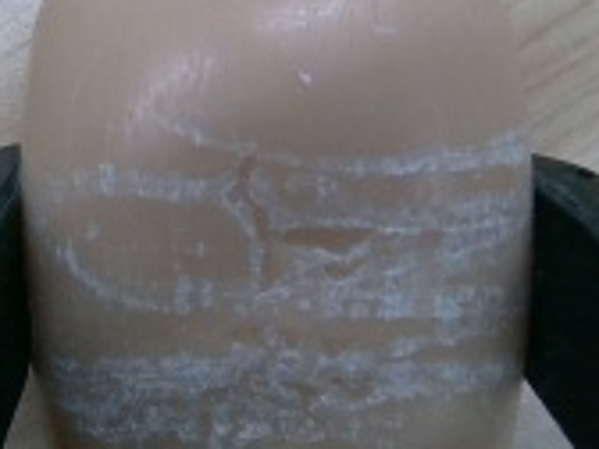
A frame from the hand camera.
### Is the tan soap near [272, 229] at less than 4 centimeters from the camera?
No

### Can you tell how far the surface at [290, 80] is from the camera?
6.6 centimeters

### Does the surface at [451, 293] lie beyond 5 centimeters of the camera?
Yes

### What distance separates the surface at [87, 311] from the camera?
7.0 centimeters

### Need depth of the surface at [90, 351] from the camera.
7.0 centimeters

### More than 5 centimeters between the camera and the surface at [547, 304]?
Yes

